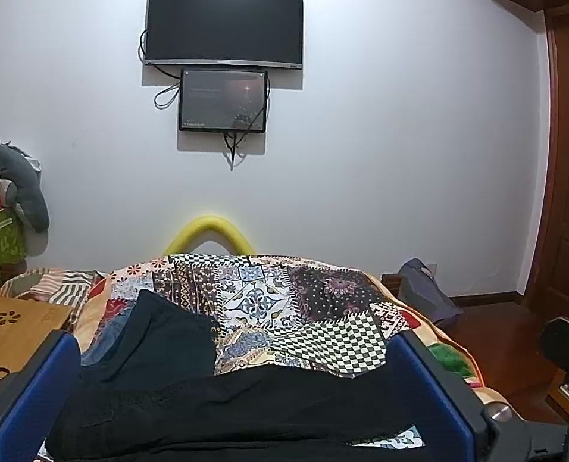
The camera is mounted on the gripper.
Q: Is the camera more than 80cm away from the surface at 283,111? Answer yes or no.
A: Yes.
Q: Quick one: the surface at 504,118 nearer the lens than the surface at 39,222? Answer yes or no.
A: No.
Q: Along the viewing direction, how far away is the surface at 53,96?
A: About 144cm.
